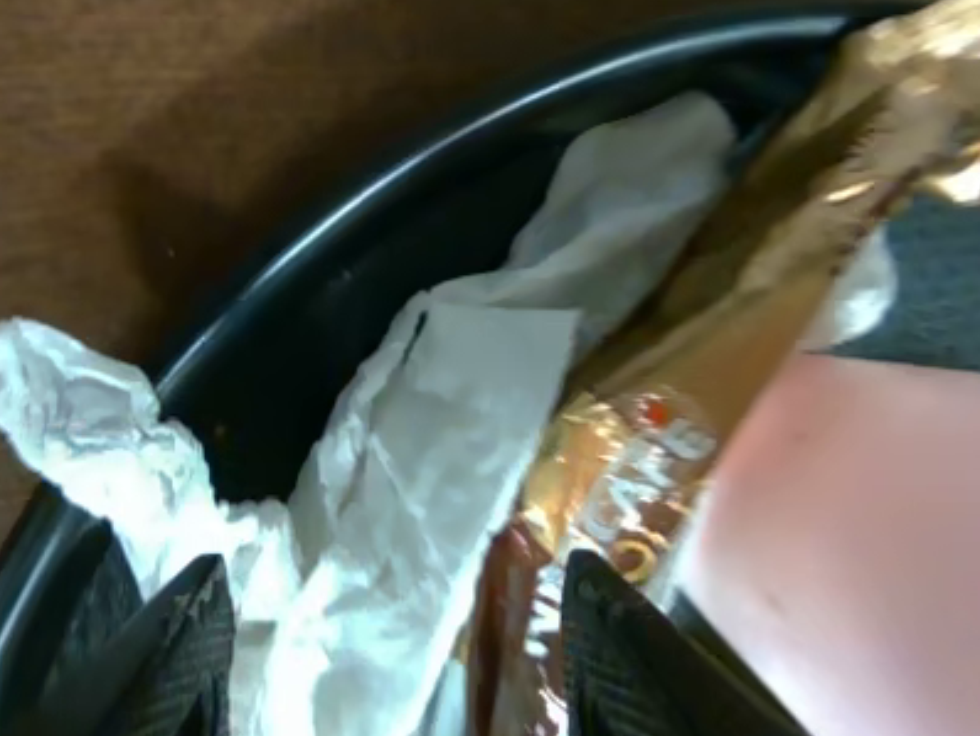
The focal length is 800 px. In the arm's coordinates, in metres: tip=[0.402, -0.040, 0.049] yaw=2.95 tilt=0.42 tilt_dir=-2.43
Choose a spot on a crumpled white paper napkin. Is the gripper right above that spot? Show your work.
Crumpled white paper napkin: pixel (427, 412)
Going straight down, the gripper lands at: (340, 497)
Gap right in the picture ≈ 0.014 m
Gap up in the picture ≈ 0.014 m
Picture right, in the arm's axes = (cos(yaw), sin(yaw)) = (cos(2.95), sin(2.95)) = (-0.982, 0.190)
Picture up, in the arm's axes = (-sin(yaw), cos(yaw)) = (-0.190, -0.982)
Move = gap right · picture right + gap up · picture up = 0.014 · (-0.982, 0.190) + 0.014 · (-0.190, -0.982) = (-0.016, -0.011) m
New position = tip + move = (0.402, -0.040) + (-0.016, -0.011) = (0.386, -0.051) m
Length of the move = √((-0.016)² + (-0.011)²) = 0.019 m
Lined up (within 0.02 m)? 0.019 < 0.02, so yes
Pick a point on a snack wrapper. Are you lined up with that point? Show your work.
Snack wrapper: pixel (769, 212)
Going straight down, the gripper lands at: (340, 497)
Gap right in the picture ≈ 0.073 m
Gap up in the picture ≈ 0.046 m
Picture right, in the arm's axes = (cos(yaw), sin(yaw)) = (cos(2.95), sin(2.95)) = (-0.982, 0.190)
Picture up, in the arm's axes = (-sin(yaw), cos(yaw)) = (-0.190, -0.982)
Move = gap right · picture right + gap up · picture up = 0.073 · (-0.982, 0.190) + 0.046 · (-0.190, -0.982) = (-0.080, -0.031) m
New position = tip + move = (0.402, -0.040) + (-0.080, -0.031) = (0.322, -0.071) m
Length of the move = √((-0.080)² + (-0.031)²) = 0.086 m
Lined up (within 0.02 m)? 0.086 ≥ 0.02, so no
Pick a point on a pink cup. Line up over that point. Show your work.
Pink cup: pixel (941, 532)
Going straight down, the gripper lands at: (340, 497)
Gap right in the picture ≈ 0.067 m
Gap up in the picture ≈ 0.006 m (measured in the arm's xy plane; from this camera angle, the point appears below the landing spot)
Picture right, in the arm's axes = (cos(yaw), sin(yaw)) = (cos(2.95), sin(2.95)) = (-0.982, 0.190)
Picture up, in the arm's axes = (-sin(yaw), cos(yaw)) = (-0.190, -0.982)
Move = gap right · picture right + gap up · picture up = 0.067 · (-0.982, 0.190) + 0.006 · (-0.190, -0.982) = (-0.067, 0.007) m
New position = tip + move = (0.402, -0.040) + (-0.067, 0.007) = (0.335, -0.033) m
Length of the move = √((-0.067)² + 0.007²) = 0.067 m
Lined up already (within 0.02 m)? 0.067 ≥ 0.02, so no
